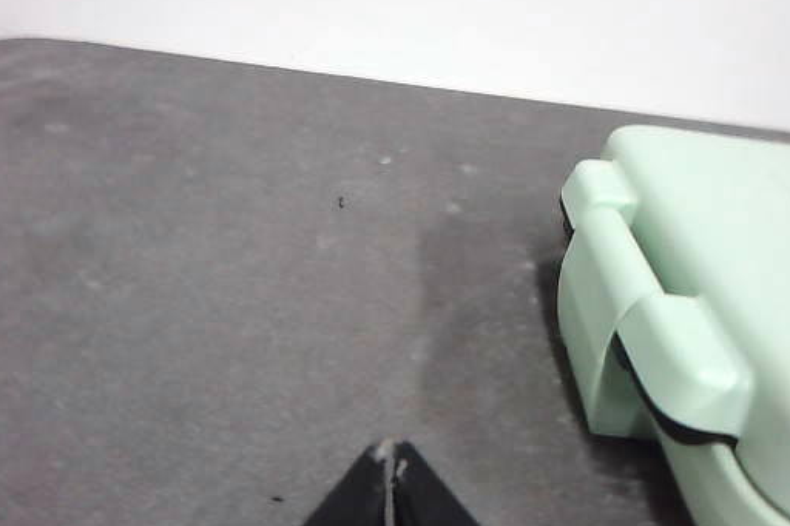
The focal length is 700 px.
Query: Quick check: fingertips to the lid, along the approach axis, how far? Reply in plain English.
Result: Still 99 millimetres.
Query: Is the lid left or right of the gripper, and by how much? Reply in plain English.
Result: Estimate: 114 millimetres right.
